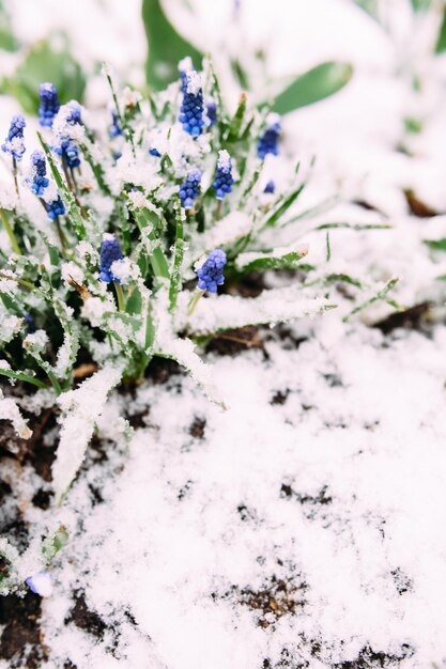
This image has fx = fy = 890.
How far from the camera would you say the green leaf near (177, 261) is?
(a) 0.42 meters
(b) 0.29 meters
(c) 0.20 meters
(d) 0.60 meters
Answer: (d) 0.60 meters
